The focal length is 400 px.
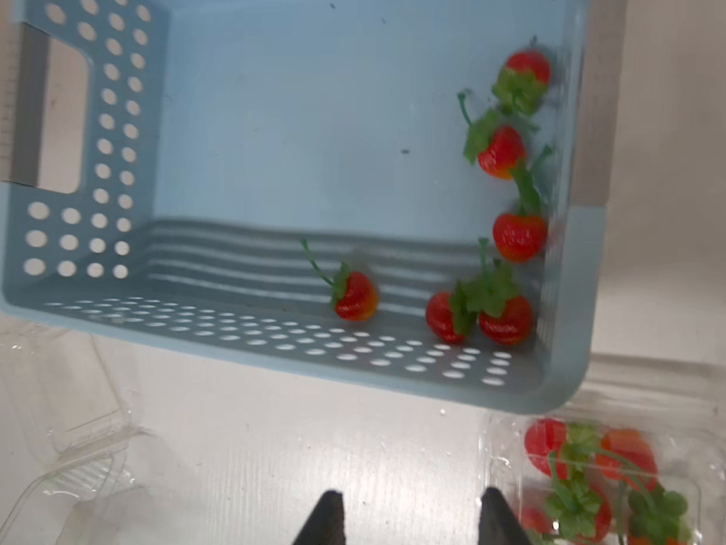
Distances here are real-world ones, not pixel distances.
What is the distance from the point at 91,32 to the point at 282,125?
0.419 ft

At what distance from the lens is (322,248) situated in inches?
9.58

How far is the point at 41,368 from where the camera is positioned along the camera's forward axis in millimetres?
329

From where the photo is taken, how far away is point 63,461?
1.032 ft

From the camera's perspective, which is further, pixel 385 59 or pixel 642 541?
pixel 385 59

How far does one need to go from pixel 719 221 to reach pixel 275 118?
0.248 m

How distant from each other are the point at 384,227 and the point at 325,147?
0.200 ft

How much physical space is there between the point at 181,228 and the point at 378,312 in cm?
15.3

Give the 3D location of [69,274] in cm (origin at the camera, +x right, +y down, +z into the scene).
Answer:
(-18.0, 0.2, 26.1)

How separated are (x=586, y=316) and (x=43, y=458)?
39.5 centimetres

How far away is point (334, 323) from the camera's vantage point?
0.234 m

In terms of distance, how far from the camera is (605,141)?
118 millimetres

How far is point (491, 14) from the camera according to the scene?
8.39 inches

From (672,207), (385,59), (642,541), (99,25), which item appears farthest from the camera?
(99,25)

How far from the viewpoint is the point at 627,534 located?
15.1cm

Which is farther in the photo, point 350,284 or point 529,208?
point 350,284

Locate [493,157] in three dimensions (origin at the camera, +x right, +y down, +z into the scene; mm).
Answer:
(65, -53, 192)

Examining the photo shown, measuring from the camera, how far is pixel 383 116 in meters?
0.234

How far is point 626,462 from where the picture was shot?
0.156m

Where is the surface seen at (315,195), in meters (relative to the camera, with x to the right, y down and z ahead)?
(-0.028, -0.043, 0.247)

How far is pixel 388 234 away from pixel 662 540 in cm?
18.2

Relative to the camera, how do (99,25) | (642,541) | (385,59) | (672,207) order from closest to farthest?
(642,541) → (672,207) → (385,59) → (99,25)

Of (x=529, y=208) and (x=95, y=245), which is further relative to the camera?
(x=95, y=245)
